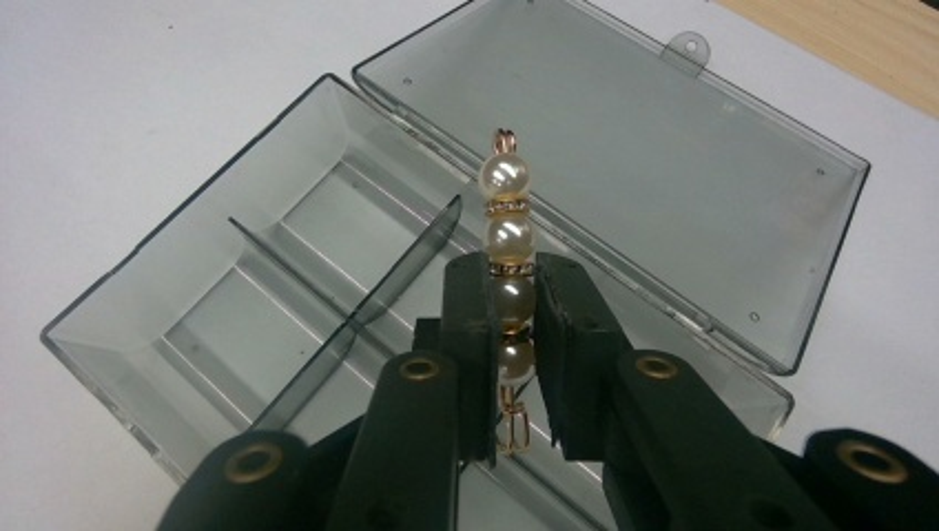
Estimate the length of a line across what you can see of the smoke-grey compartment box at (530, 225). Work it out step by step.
Actual size ~ 26.9 cm
Edges: (132, 255), (856, 201)
Size in the image = sqrt((856 - 132)**2 + (255 - 201)**2) = 726 px
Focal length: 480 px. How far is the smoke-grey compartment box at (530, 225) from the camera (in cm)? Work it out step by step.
Depth = focal length * actual size / size in the image = 480 * 26.9 / 726 = 17.8 cm
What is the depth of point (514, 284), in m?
0.103
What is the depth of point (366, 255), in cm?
19.4
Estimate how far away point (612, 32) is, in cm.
22.6
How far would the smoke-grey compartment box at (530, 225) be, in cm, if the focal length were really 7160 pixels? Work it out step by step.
Depth = focal length * actual size / size in the image = 7160 * 26.9 / 726 = 265.3 cm
